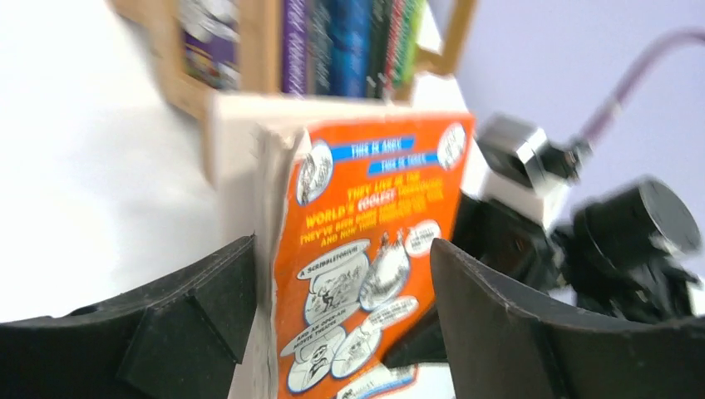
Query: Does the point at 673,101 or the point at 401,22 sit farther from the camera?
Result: The point at 673,101
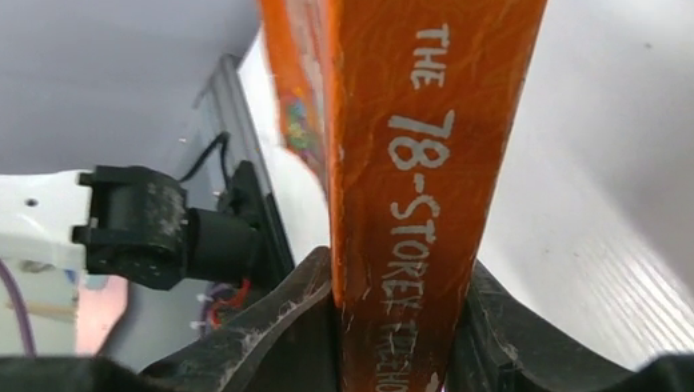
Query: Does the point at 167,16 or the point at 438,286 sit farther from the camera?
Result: The point at 167,16
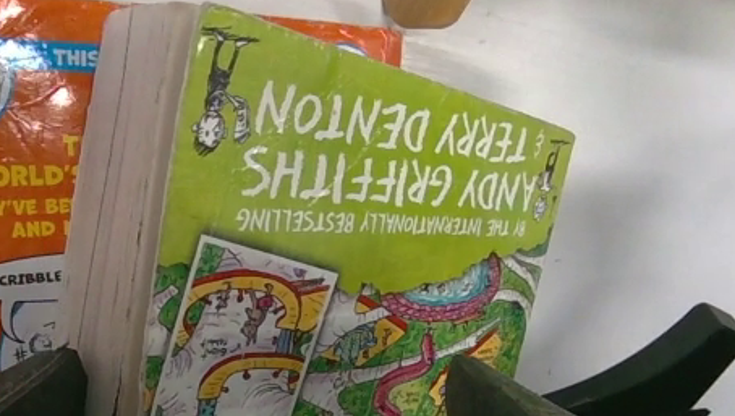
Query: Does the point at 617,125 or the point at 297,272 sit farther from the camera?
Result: The point at 617,125
